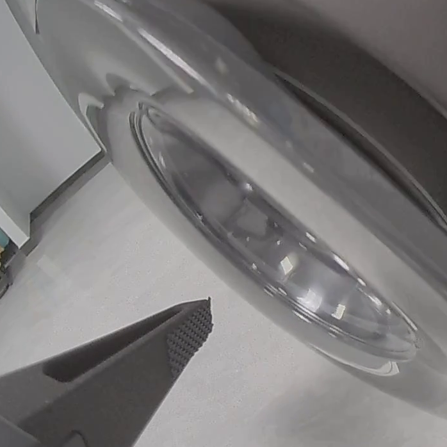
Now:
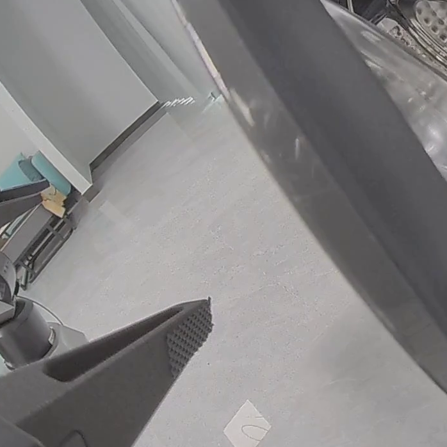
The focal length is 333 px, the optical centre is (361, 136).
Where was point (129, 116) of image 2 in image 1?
[70, 165]
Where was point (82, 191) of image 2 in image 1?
[20, 245]
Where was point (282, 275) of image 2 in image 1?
[200, 366]
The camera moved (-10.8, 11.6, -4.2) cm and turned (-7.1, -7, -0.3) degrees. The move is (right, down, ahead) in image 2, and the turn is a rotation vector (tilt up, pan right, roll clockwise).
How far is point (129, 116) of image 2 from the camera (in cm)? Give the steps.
Match in image 1: (70, 165)
Lens distortion: too large to triangulate
Estimated depth ≈ 290.1 cm
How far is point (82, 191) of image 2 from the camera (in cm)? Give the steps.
Match in image 1: (20, 245)
Lens distortion: too large to triangulate
Estimated depth ≈ 206.0 cm
